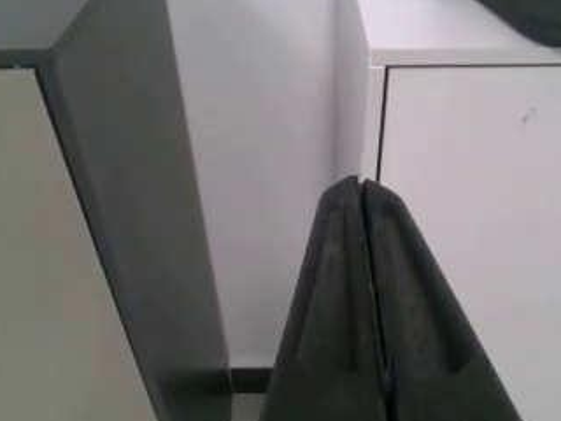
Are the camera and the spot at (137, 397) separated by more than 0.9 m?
No.
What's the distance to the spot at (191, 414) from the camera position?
0.537 m.
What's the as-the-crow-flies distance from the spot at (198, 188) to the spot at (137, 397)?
0.217 m.
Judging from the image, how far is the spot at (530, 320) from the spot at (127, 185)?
0.259 m.
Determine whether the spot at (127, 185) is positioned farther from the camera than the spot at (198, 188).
No.
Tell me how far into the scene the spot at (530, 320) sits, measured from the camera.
0.336 m.
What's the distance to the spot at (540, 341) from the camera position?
0.351 m.
